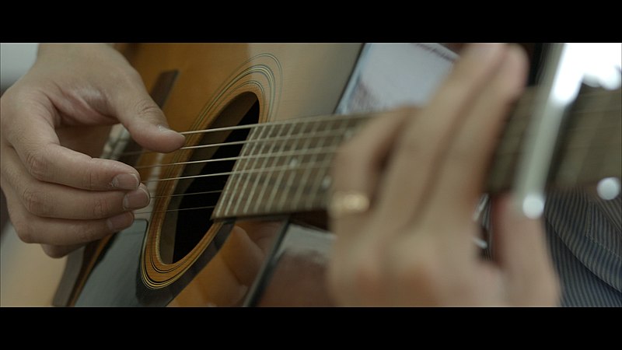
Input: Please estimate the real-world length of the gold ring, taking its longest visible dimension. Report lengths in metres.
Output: It comes to about 0.020 meters.
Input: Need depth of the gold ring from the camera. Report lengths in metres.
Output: About 0.372 meters from the camera.
